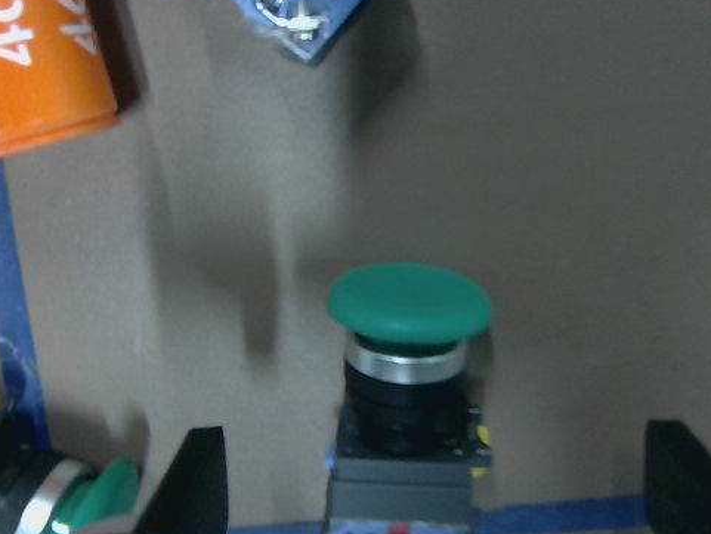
Rotate the picture so its left edge becomes the top. Is the green button at (399, 302) now above or below the orange cylinder at (3, 73)?
(A) below (B) above
(A) below
If pixel rows were numbered from the bottom of the photo upward, which of the orange cylinder at (3, 73) or the green button at (399, 302) would sit on a lower-numbered row?
(A) the green button (B) the orange cylinder
(A) the green button
If the aim is to nudge the orange cylinder at (3, 73) so it ends up nearer the green button at (399, 302), should the gripper contact the orange cylinder at (3, 73) on its right or left side from the camera's perspective?
(A) left (B) right
(A) left
If a printer prints this photo starting from its top edge, which of the orange cylinder at (3, 73) or the green button at (399, 302) gets printed first?
(A) the green button (B) the orange cylinder
(B) the orange cylinder
